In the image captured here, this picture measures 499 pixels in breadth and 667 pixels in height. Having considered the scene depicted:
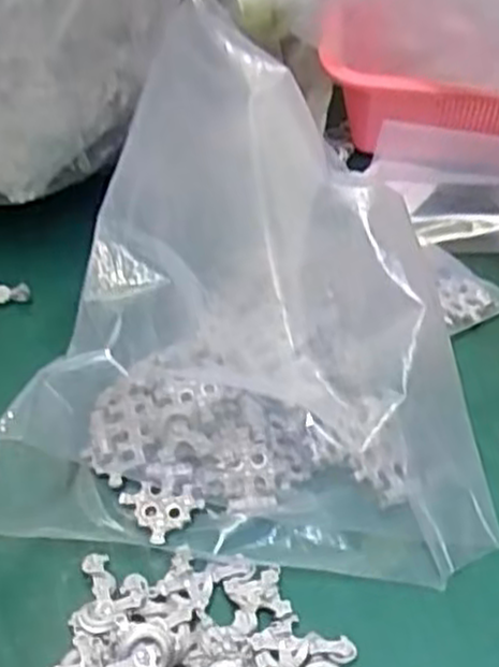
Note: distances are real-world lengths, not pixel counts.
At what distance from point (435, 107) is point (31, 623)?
1.421 ft

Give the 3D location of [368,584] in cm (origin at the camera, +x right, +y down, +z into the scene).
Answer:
(5.7, 12.1, 39.3)

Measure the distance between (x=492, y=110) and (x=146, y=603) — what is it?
0.418m

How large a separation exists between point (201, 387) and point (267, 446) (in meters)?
0.046

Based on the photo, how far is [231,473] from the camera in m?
0.428

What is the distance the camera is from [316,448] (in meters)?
0.442

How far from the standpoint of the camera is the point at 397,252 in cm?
39.9

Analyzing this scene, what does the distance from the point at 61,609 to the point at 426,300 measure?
8.76 inches

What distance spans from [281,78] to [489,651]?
343 mm

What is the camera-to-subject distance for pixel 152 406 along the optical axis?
43.5cm

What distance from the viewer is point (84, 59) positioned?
539mm

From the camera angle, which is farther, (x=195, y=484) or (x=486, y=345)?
(x=486, y=345)

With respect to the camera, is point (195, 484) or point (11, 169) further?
point (11, 169)

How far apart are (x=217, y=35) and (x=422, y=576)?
34.1 centimetres

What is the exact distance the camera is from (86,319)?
0.395m

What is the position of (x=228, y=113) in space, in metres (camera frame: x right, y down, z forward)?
(-0.012, -0.127, 0.523)

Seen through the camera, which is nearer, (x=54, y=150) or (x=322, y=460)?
(x=322, y=460)

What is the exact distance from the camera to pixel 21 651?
36.5 centimetres

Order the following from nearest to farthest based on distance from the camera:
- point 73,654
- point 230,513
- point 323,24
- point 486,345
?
point 73,654, point 230,513, point 486,345, point 323,24

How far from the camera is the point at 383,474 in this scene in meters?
0.435

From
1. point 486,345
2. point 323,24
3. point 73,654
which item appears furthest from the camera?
point 323,24

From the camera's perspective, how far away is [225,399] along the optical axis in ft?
1.450

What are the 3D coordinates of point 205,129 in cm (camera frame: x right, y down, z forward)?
(-2.6, -11.7, 52.0)
